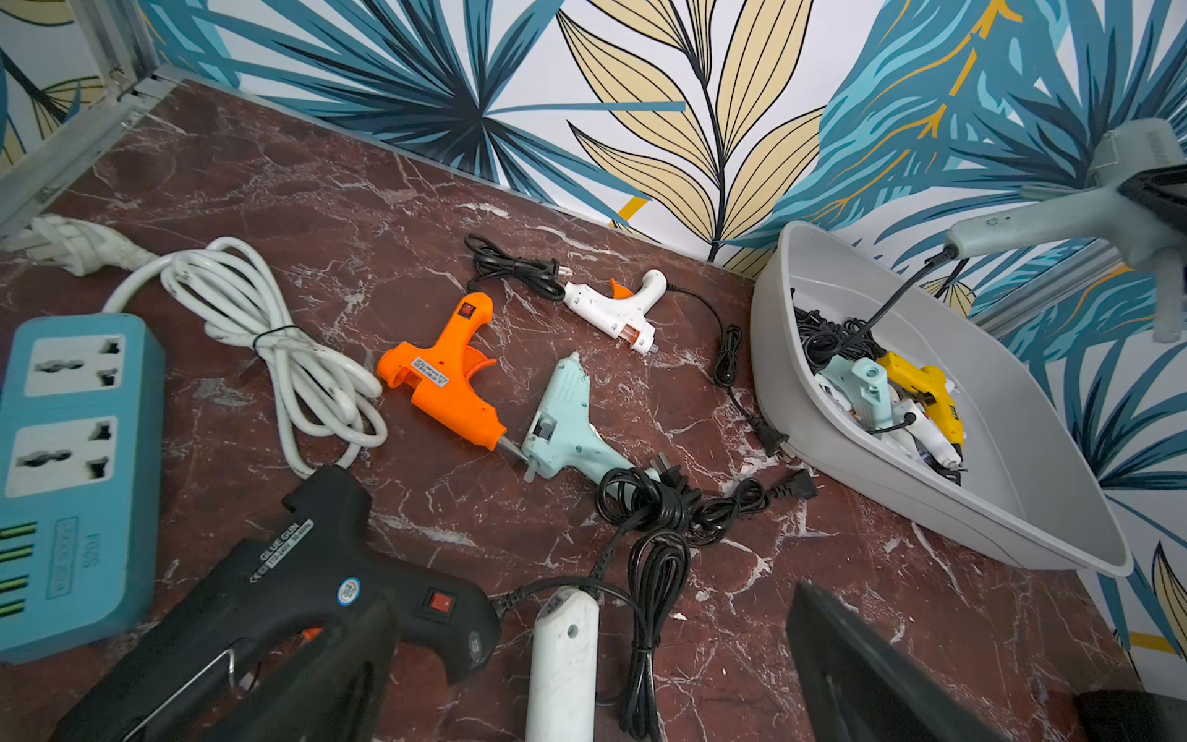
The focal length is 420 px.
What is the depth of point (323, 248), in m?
0.353
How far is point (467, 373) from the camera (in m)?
0.327
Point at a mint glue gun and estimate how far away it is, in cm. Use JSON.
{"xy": [562, 441], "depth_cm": 32.2}
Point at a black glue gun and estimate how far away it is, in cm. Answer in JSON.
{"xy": [286, 585], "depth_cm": 20.7}
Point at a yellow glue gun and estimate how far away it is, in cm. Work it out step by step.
Position in the image: (925, 382)
Edge pixels: (894, 353), (962, 423)
Apparent size = √((962 - 894)² + (423 - 353)²) = 98 px
Actual size ≈ 12.4 cm
Distance = focal length × actual size / apparent size = 420 × 12.4 / 98 = 53.1 cm
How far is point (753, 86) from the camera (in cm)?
44.7
